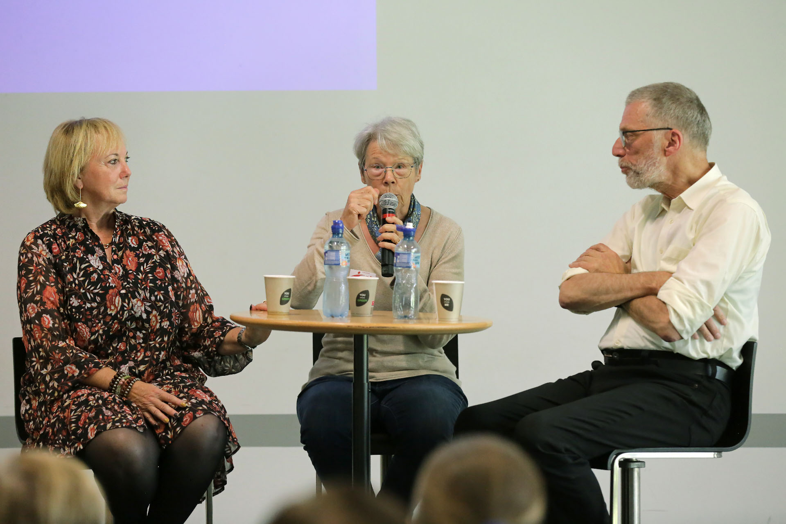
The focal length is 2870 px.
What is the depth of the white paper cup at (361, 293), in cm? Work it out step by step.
Edge pixels: (362, 276), (362, 316)
Actual size ≈ 9.9 cm
Size in the image = 316 - 276 = 40 px
Distance = focal length · actual size / size in the image = 2870 · 9.9 / 40 = 710.3 cm
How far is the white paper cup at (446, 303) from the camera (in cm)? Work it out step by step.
Edge pixels: (448, 280), (448, 321)
Actual size ≈ 9.9 cm
Size in the image = 321 - 280 = 41 px
Distance = focal length · actual size / size in the image = 2870 · 9.9 / 41 = 693.0 cm
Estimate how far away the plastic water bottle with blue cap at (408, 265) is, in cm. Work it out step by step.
Edge pixels: (408, 223), (405, 319)
Actual size ≈ 24.0 cm
Size in the image = √((408 - 405)² + (319 - 223)²) = 96 px
Distance = focal length · actual size / size in the image = 2870 · 24.0 / 96 = 717.5 cm
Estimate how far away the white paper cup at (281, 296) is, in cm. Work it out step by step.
Edge pixels: (279, 275), (279, 313)
Actual size ≈ 9.6 cm
Size in the image = 313 - 275 = 38 px
Distance = focal length · actual size / size in the image = 2870 · 9.6 / 38 = 725.1 cm
